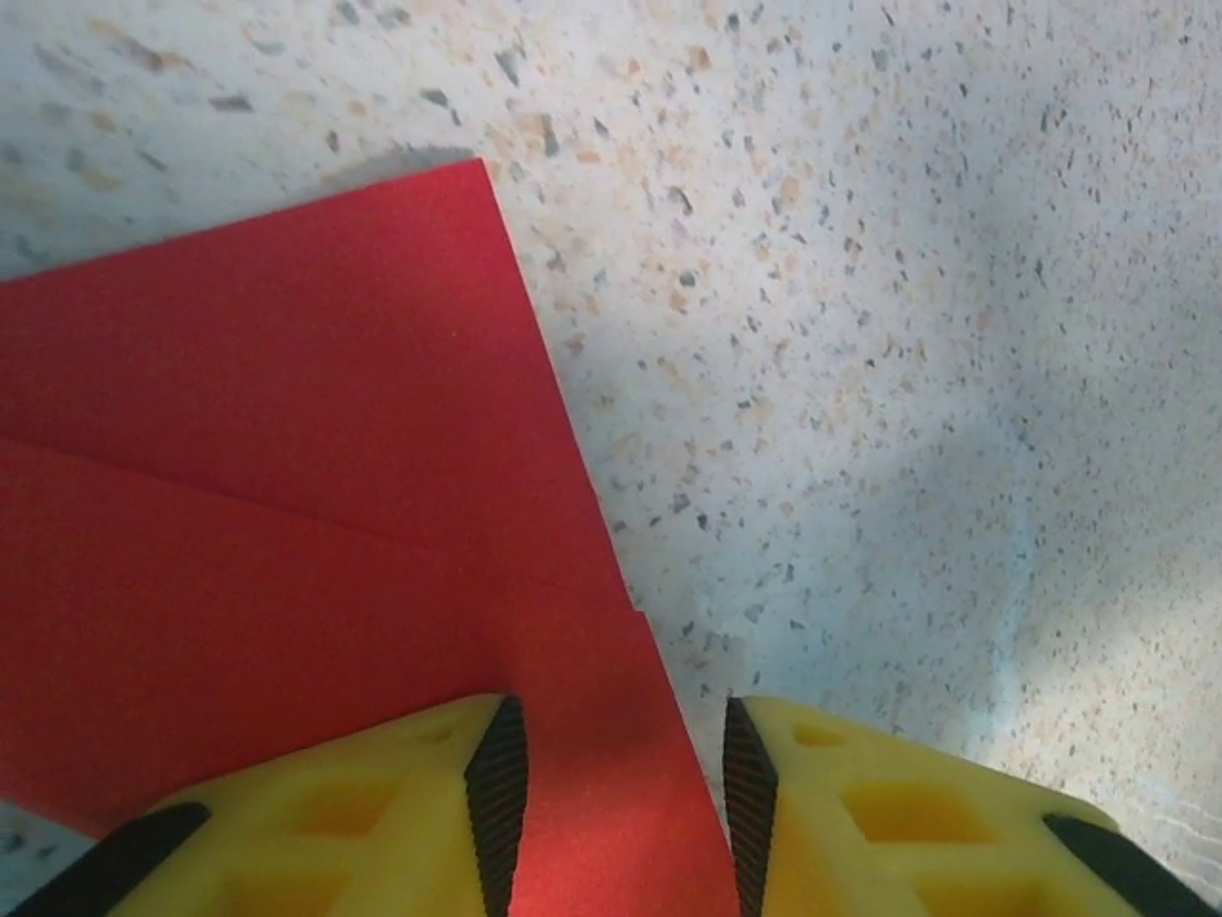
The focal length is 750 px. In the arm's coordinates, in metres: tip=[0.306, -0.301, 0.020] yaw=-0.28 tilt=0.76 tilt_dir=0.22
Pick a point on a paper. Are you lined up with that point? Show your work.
Paper: pixel (289, 537)
Spot straight below the gripper: (581, 707)
Error right in the image: about -0.036 m
Error up in the image: about 0.028 m
Image right, in the arm's axes = (cos(yaw), sin(yaw)) = (cos(-0.28), sin(-0.28)) = (0.961, -0.276)
Image up, in the arm's axes = (-sin(yaw), cos(yaw)) = (0.276, 0.961)
Move = error right * image right + error up * image up = -0.036 * (0.961, -0.276) + 0.028 * (0.276, 0.961) = (-0.027, 0.037) m
Goal = tip + move = (0.306, -0.301) + (-0.027, 0.037) = (0.279, -0.264) m
Distance to move = sqrt((-0.027)^2 + 0.037^2) = 0.046 m
Lined up (within 0.02 m)? 0.046 >= 0.02, so no
